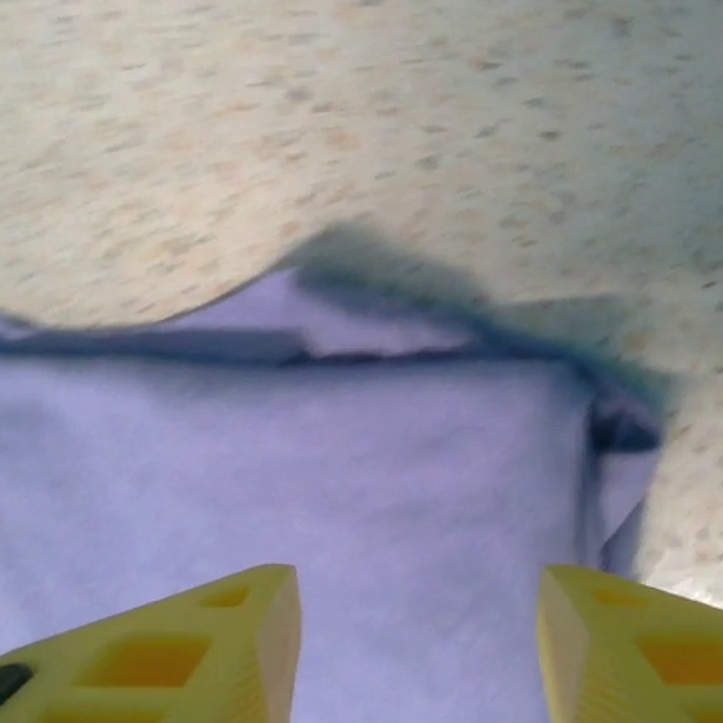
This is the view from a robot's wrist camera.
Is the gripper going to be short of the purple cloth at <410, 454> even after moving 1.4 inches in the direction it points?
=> yes
